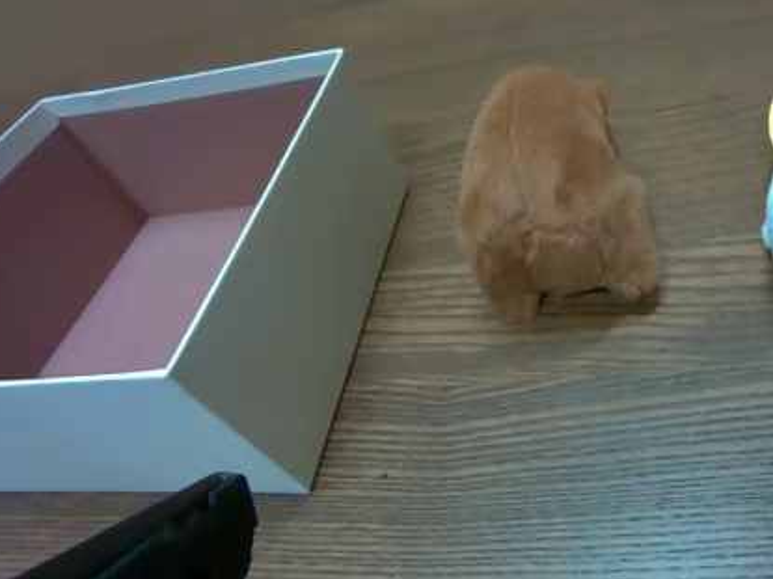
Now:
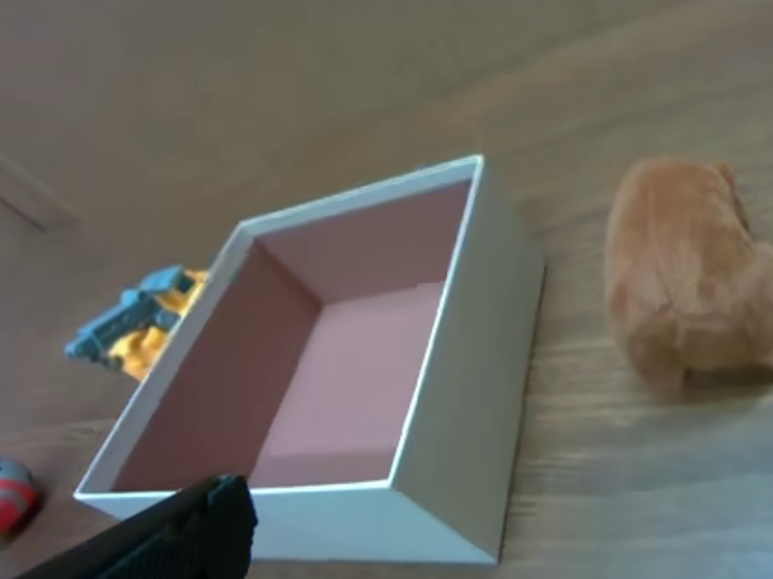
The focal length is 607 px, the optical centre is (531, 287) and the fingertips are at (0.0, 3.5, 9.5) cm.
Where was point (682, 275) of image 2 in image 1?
[540, 180]
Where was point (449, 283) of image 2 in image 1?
[279, 173]
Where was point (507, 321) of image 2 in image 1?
[351, 233]
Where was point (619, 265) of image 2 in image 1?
[476, 169]
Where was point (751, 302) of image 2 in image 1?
[609, 220]
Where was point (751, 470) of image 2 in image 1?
[594, 398]
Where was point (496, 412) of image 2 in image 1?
[326, 328]
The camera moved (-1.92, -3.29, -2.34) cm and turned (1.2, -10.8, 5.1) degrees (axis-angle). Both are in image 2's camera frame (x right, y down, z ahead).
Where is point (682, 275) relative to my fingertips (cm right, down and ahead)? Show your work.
Same point in image 1: (540, 180)
Lens distortion: small
Corrected for the turn = (540, 180) rotated by (-1.2, 10.8, -5.1) degrees = (647, 186)
Shift in y = 186 - 275 = -89 px
Pixels from centre = 186 - 287 = -101 px
Depth = (focal length · move down - pixels from centre · move ahead) / shift = (607 · (-3.29) - (-101) · (-2.34)) / (-89) = (-1997.03 - 236.34) / (-89) = -2233.37 / (-89) = 25.1 cm
Right of the camera = (x - centre x) · depth / focal length = (682 - 531) · 25.1 / 607 = 6.2 cm
Down from the camera = (y - centre y) · depth / focal length = (275 - 287) · 25.1 / 607 = -0.5 cm
From the fingertips = (right, down, depth) - fingertips = (6.2, -0.5, 25.1) - (0.0, 3.5, 9.5) = (6.2, -4.0, 15.6) cm
Between the fingers? no
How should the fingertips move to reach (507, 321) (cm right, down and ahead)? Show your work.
Same point in image 1: (351, 233)
Lens distortion: small
Corrected for the turn = (351, 233) rotated by (-1.2, 10.8, -5.1) degrees = (467, 258)
Shift in y = 258 - 321 = -63 px
Pixels from centre = 258 - 287 = -29 px
Depth = (focal length · move down - pixels from centre · move ahead) / shift = (607 · (-3.29) - (-29) · (-2.34)) / (-63) = (-1997.03 - 67.86) / (-63) = -2064.89 / (-63) = 32.8 cm
Right of the camera = (x - centre x) · depth / focal length = (507 - 531) · 32.8 / 607 = -1.3 cm
Down from the camera = (y - centre y) · depth / focal length = (321 - 287) · 32.8 / 607 = 1.8 cm
From the fingertips = (right, down, depth) - fingertips = (-1.3, 1.8, 32.8) - (0.0, 3.5, 9.5) = (-1.3, -1.7, 23.3) cm
Between the fingers? no
